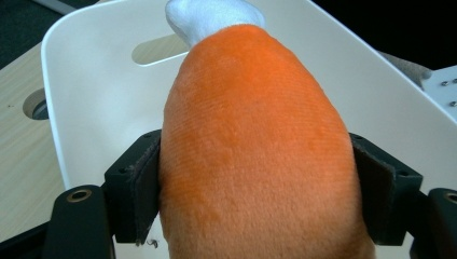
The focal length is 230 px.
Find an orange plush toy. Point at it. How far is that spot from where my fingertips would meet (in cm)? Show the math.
Where the fingertips would meet: pixel (248, 145), depth ≈ 11.4 cm
Orange plush toy: pixel (253, 146), depth ≈ 5.9 cm
Ahead = object depth - fingertip depth = 5.9 - 11.4 = -5.5 cm
Right of the fingertips ≈ -0.3 cm
Down from the fingertips ≈ -0.3 cm
Distance = sqrt(ahead^2 + right^2 + down^2) = sqrt((-5.5)^2 + (-0.3)^2 + (-0.3)^2) = 5.5 cm
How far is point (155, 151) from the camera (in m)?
0.08
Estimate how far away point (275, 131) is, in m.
0.06
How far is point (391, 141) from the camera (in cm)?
16.9
